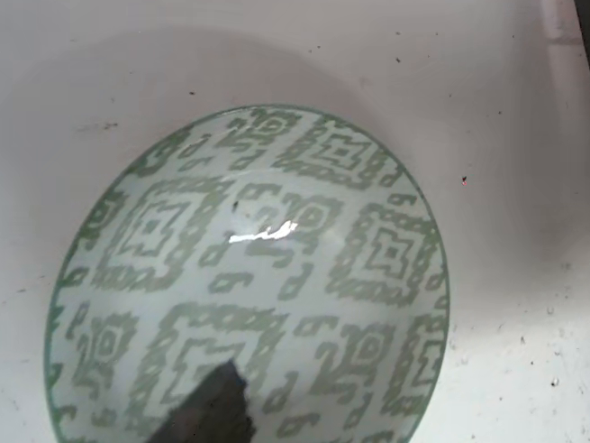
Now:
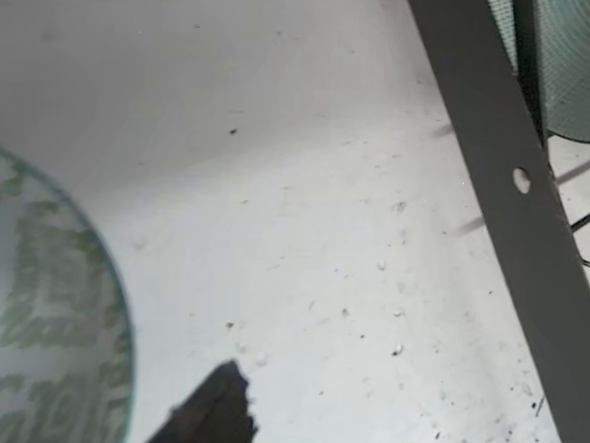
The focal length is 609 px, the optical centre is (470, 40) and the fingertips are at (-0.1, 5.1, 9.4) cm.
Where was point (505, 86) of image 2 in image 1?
out of view
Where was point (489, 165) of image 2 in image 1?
out of view
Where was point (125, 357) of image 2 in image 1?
[443, 312]
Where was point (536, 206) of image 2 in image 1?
out of view
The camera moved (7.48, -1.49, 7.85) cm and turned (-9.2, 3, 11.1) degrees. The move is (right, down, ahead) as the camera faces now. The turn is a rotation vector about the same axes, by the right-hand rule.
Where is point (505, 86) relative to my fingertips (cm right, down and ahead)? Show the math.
Same point in image 1: out of view, so can't triangulate
Depth by eye ≈ 19.6 cm
Right of the camera = (x − centre x) × depth / focal length = (505 − 470) × 19.6 / 609 = 1.1 cm
Down from the camera = (y − centre y) × depth / focal length = (86 − 40) × 19.6 / 609 = 1.5 cm
Offset = (right, down, depth) − fingertips = (1.1, 1.5, 19.6) − (-0.1, 5.1, 9.4) = (1.2, -3.6, 10.2) cm
If I closed now, would that point be between the fingertips? no
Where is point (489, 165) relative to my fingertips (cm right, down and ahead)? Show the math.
Same point in image 1: out of view, so can't triangulate
Depth by eye ≈ 21.5 cm
Right of the camera ≈ 0.7 cm
Down from the camera ≈ 4.1 cm
Offset = (right, down, depth) − fingertips = (0.7, 4.1, 21.5) − (-0.1, 5.1, 9.4) = (0.8, -1.0, 12.1) cm
If I closed now, would that point be between the fingertips? no
